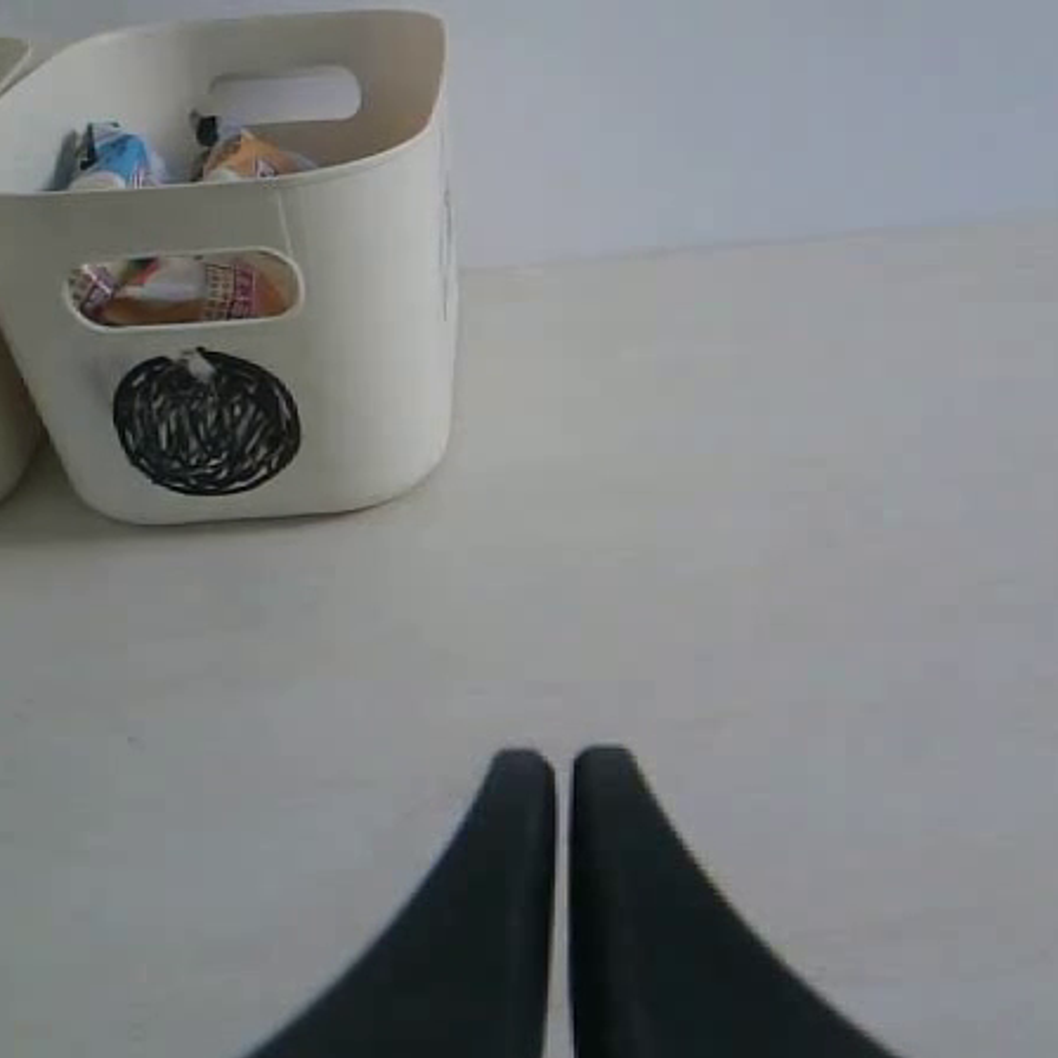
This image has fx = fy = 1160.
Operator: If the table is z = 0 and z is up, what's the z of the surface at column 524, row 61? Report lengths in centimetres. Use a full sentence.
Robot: Relative to the table, the height of the surface at column 524, row 61 is 11.1 centimeters.
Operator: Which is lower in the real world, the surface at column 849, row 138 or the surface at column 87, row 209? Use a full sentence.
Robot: The one that's lower is the surface at column 849, row 138.
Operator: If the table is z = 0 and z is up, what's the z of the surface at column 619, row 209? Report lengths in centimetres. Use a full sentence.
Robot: The surface at column 619, row 209 is 2.8 centimeters above the table.
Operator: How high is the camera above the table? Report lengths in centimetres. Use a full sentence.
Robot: The camera is 26.6 centimeters above the table.
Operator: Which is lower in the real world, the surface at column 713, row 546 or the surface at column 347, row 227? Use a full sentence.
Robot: Of the surface at column 713, row 546 and the surface at column 347, row 227, the surface at column 713, row 546 is lower.
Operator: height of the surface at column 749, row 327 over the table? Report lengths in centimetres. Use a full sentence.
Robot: Relative to the table, the height of the surface at column 749, row 327 is 0.0 centimeters.
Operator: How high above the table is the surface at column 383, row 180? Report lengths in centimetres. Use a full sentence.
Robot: Measured up from the table, the surface at column 383, row 180 is at 13.5 centimeters.
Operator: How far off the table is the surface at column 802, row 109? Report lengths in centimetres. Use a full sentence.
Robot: Measured up from the table, the surface at column 802, row 109 is at 7.5 centimeters.
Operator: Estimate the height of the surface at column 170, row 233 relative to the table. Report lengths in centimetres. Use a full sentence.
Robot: The surface at column 170, row 233 is 12.8 centimeters above the table.
